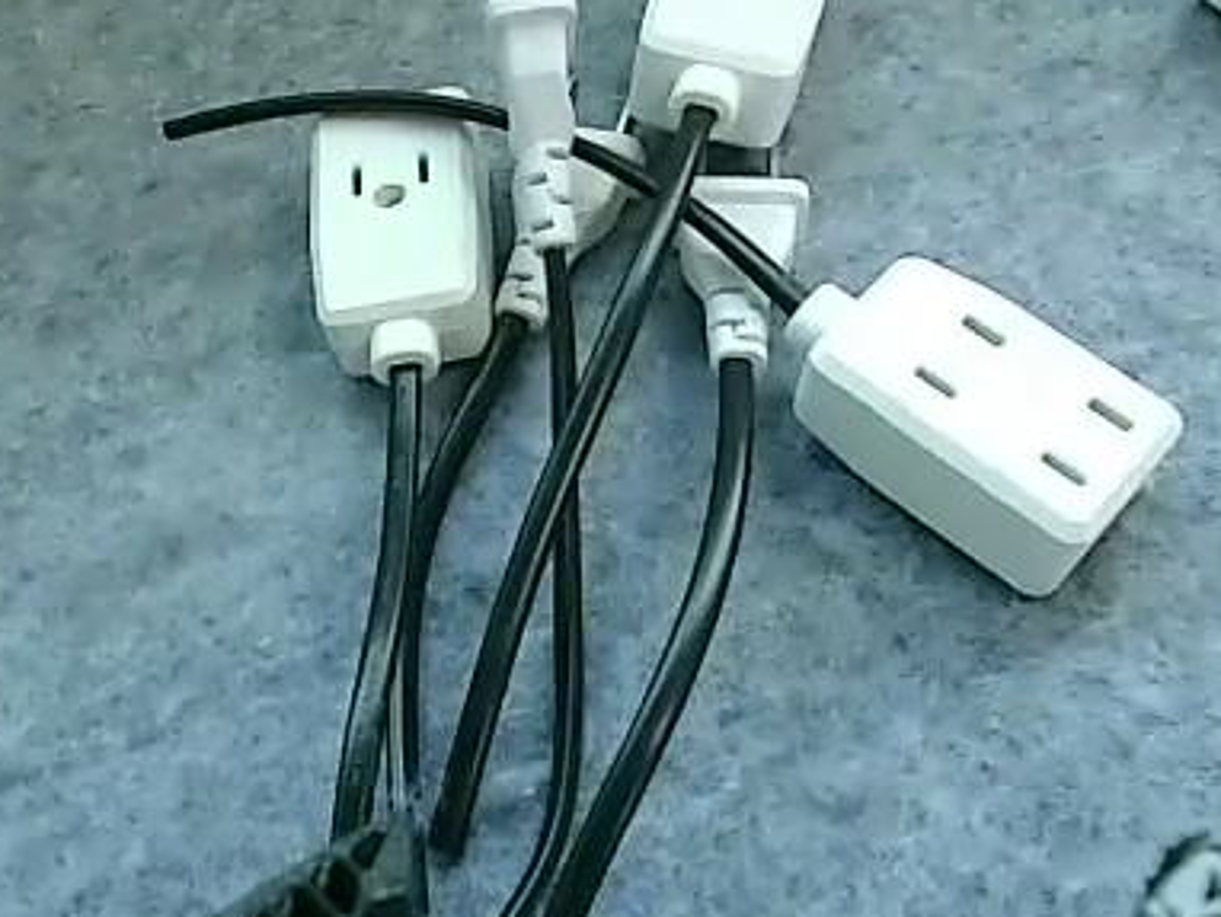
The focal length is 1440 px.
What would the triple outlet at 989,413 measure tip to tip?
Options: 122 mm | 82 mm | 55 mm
55 mm
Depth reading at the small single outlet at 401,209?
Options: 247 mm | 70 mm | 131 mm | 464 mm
247 mm
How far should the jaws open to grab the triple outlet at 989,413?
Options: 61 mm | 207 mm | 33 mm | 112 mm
33 mm
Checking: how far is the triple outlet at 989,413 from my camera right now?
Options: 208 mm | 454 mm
208 mm
